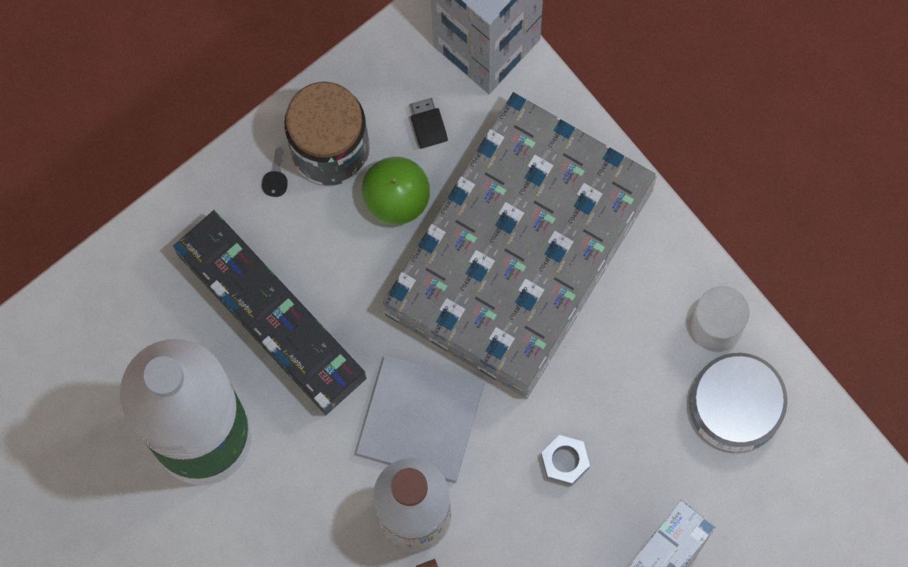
hey which is further back, the spot at pixel (62, 127) or the tile near (420, 416) -> The spot at pixel (62, 127), it's more distant.
If I'm looking through this camera, how far away is the jar near (327, 133)? -> Around 2.42 metres.
How far away does the plug near (428, 123) sit from the point where this was shot? -> 2.52 metres from the camera.
